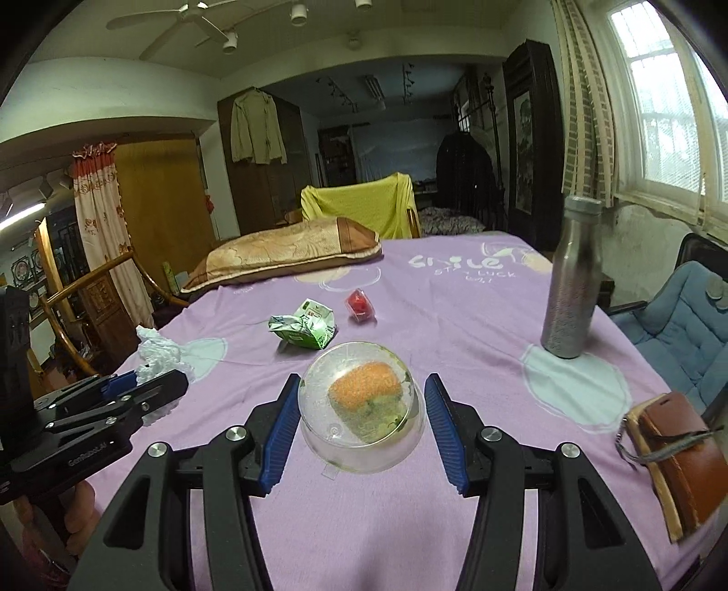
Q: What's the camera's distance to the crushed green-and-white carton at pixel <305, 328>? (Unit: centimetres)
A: approx. 39.3 cm
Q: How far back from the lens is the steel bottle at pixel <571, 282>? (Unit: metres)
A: approx. 0.283 m
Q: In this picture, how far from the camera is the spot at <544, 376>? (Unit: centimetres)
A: approx. 28.8 cm
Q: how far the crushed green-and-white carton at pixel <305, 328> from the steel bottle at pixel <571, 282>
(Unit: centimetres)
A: approx. 36.7 cm
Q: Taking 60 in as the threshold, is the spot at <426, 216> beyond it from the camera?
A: yep
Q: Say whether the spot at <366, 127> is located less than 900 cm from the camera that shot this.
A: yep
